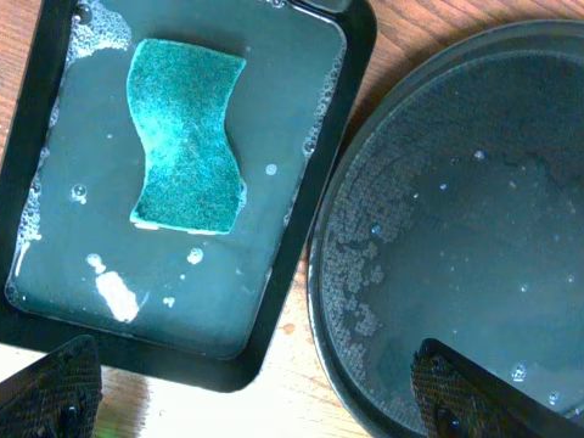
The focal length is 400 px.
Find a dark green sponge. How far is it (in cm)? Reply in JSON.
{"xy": [185, 74], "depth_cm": 24.7}
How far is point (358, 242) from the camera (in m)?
0.300
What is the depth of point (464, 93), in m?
0.290
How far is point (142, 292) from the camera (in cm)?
28.3
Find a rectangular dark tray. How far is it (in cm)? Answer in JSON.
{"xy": [20, 329], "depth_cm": 25.6}
